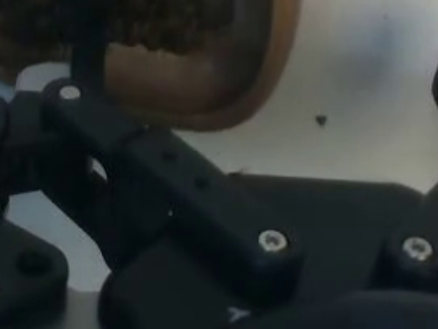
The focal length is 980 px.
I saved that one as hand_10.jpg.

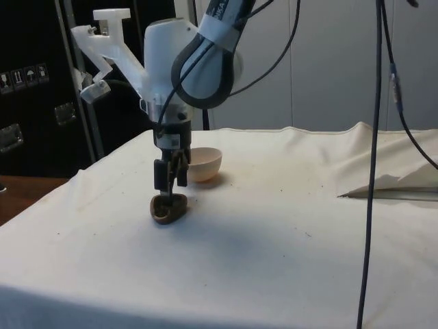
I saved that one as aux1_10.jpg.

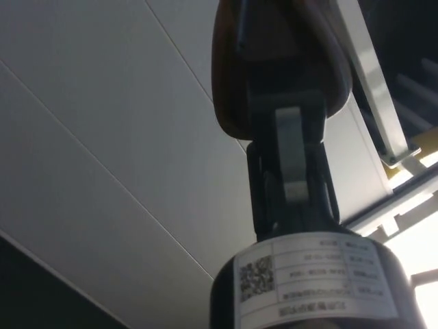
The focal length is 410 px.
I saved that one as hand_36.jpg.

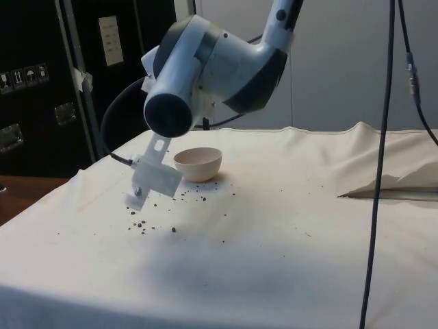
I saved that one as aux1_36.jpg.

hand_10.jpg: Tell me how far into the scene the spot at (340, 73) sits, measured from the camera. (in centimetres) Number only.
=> 28.7
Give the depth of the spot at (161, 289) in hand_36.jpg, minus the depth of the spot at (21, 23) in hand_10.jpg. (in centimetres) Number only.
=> 110.1
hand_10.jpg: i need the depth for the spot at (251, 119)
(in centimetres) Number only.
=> 29.4
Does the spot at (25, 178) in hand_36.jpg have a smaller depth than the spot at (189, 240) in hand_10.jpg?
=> Nope.
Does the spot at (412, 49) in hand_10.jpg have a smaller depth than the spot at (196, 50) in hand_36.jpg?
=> Yep.
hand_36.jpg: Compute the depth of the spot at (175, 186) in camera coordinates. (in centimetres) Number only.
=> 112.8
